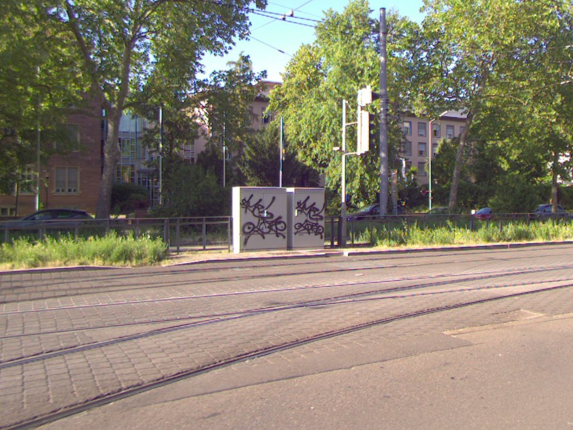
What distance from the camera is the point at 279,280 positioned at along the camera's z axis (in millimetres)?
9239

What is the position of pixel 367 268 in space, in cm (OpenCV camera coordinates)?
(165, 104, 1085)

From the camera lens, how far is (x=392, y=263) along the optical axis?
11803 millimetres

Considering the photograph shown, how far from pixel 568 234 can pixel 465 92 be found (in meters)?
15.7

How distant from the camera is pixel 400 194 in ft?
186

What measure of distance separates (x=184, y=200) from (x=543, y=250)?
46.8 ft

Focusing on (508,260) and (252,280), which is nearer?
(252,280)

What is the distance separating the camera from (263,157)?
192 ft

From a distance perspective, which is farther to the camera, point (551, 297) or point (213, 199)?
point (213, 199)

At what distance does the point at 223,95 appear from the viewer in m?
25.2

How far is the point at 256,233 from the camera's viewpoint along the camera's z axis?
1446cm

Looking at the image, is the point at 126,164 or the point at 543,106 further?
the point at 126,164

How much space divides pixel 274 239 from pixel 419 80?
2551 cm

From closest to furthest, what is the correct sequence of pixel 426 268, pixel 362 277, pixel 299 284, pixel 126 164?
1. pixel 299 284
2. pixel 362 277
3. pixel 426 268
4. pixel 126 164

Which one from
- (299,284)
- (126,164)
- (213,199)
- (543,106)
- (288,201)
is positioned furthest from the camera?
(126,164)

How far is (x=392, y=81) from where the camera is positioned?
3239 centimetres

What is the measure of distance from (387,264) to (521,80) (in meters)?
24.8

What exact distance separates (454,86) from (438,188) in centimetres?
2241

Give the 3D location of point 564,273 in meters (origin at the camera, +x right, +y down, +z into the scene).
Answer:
(5.24, 1.06, 9.92)

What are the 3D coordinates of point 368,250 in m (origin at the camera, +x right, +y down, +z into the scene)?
(2.23, 0.90, 14.37)

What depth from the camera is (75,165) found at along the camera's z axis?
5526cm

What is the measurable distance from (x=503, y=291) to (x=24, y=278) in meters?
8.47

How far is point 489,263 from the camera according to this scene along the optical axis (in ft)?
37.9
